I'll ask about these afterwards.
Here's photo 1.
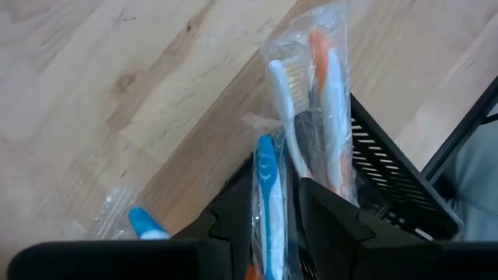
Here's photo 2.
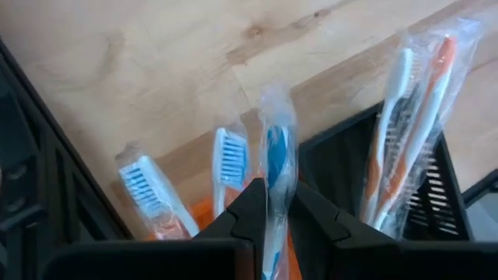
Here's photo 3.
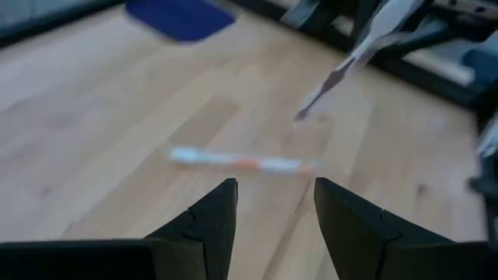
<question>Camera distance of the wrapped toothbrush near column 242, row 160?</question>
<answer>Approx. 33.1 cm.</answer>
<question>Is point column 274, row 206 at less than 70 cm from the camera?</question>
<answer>Yep.</answer>
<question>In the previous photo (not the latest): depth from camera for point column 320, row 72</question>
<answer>Approx. 21.8 cm.</answer>
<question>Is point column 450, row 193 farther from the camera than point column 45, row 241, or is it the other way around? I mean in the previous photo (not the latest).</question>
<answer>Point column 450, row 193.</answer>
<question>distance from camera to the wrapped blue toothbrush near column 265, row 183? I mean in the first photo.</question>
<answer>Approx. 11.8 cm.</answer>
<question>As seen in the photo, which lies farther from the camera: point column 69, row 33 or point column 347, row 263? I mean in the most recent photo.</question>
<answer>Point column 69, row 33.</answer>
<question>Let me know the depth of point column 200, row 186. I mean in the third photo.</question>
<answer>Approx. 29.7 cm.</answer>
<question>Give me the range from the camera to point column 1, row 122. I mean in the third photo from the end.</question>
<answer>Approx. 15.8 cm.</answer>
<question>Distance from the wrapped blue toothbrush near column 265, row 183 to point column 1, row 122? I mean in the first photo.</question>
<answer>Approx. 17.3 cm.</answer>
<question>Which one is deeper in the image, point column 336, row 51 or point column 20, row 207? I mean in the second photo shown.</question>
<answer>Point column 336, row 51.</answer>
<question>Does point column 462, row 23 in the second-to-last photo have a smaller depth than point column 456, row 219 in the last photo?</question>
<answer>Yep.</answer>
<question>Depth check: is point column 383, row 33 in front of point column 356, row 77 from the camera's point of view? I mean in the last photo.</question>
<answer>Yep.</answer>
